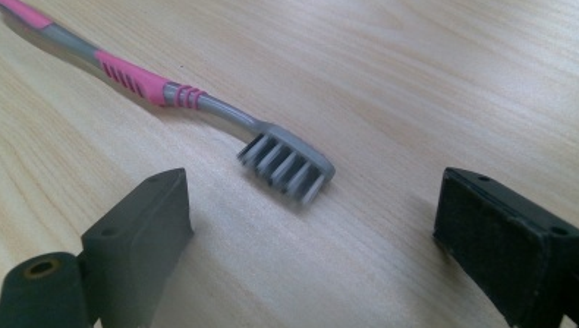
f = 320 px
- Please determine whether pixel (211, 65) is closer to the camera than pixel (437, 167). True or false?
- false
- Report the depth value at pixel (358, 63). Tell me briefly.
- Roughly 0.140 meters from the viewpoint.
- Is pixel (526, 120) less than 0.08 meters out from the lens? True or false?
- false
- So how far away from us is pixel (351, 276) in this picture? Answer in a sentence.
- Its depth is about 0.097 meters.
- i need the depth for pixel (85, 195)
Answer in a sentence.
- Pixel (85, 195) sits about 0.109 meters away.
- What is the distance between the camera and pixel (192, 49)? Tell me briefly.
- 0.144 meters from the camera.
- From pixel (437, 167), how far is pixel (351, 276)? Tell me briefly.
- Around 0.051 meters.
